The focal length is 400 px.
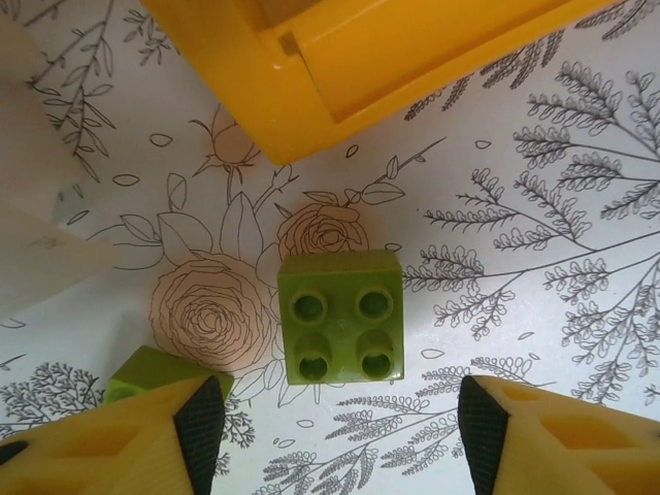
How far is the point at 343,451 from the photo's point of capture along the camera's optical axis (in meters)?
0.135

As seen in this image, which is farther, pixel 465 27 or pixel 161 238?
pixel 161 238

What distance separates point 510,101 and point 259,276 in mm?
86

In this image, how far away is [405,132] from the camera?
0.361 ft

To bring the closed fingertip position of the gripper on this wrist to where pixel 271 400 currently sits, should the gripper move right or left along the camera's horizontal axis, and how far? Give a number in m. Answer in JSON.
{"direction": "left", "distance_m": 0.022}

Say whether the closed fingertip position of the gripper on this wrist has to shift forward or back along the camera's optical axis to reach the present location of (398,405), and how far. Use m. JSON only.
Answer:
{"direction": "forward", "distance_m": 0.037}

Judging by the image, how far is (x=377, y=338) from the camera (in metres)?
0.102

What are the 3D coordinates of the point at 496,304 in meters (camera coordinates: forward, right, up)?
(0.122, 0.050, -0.017)

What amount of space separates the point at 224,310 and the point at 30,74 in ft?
0.268

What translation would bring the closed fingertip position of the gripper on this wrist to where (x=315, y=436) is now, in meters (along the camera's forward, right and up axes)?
(0.040, -0.008, -0.029)

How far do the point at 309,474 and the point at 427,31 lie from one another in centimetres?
13.7

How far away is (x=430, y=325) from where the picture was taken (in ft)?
0.406

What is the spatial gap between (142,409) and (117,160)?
7.2 cm

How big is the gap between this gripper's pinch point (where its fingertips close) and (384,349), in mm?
16

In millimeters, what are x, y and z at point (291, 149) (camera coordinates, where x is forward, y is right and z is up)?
(82, -9, 20)

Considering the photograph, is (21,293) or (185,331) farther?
(185,331)

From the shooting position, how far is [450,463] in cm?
13.6

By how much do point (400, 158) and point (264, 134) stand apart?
47mm

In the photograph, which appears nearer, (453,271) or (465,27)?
(465,27)

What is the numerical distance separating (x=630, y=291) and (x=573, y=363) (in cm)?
2.8

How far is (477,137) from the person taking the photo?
0.110m

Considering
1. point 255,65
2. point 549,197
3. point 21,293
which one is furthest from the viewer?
point 549,197

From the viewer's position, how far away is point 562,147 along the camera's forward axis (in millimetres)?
110

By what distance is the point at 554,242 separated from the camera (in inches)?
4.61

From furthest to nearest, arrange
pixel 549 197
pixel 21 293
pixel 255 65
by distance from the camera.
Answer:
pixel 549 197, pixel 21 293, pixel 255 65

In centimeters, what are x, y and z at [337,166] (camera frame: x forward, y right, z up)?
(11.2, 0.1, 2.3)

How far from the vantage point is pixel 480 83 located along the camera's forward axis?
0.350 ft
